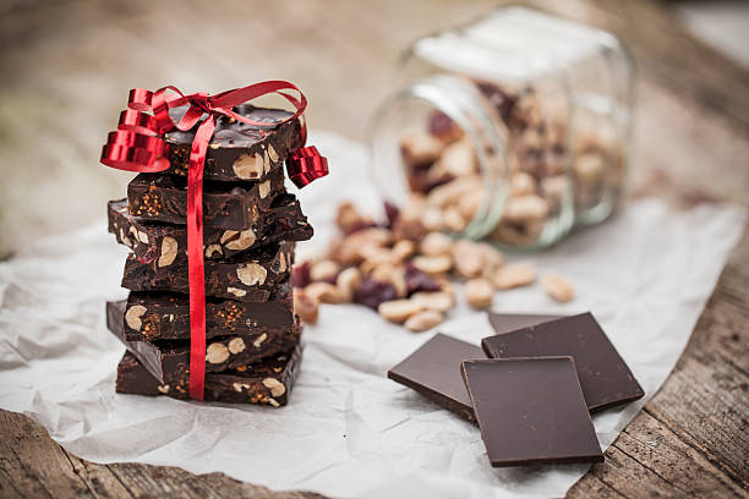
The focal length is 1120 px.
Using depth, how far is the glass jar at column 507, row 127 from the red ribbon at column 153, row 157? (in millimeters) I'd say 159 mm.
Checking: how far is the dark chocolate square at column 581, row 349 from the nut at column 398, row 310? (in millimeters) Approximately 67 mm.
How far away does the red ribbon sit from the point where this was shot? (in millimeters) It's roughly 299 mm from the lens.
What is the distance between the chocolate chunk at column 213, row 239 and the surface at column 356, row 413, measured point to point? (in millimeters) ~69 mm
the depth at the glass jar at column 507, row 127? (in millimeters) It's about 414 mm away.
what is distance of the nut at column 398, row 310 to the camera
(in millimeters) The depth is 376 mm.
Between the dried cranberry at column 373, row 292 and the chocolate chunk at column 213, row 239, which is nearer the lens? Should be the chocolate chunk.
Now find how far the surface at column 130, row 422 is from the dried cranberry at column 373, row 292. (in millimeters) It's about 99 mm.
